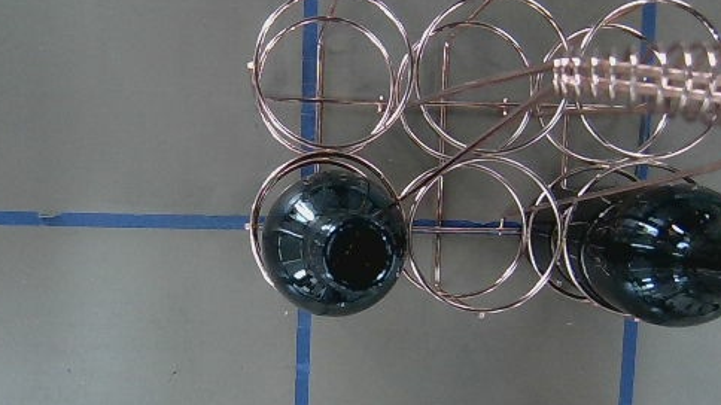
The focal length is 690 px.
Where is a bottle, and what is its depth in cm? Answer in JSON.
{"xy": [334, 230], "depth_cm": 23.7}
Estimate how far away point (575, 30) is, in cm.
48.2
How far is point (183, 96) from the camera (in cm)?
48.0
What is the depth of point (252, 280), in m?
0.49
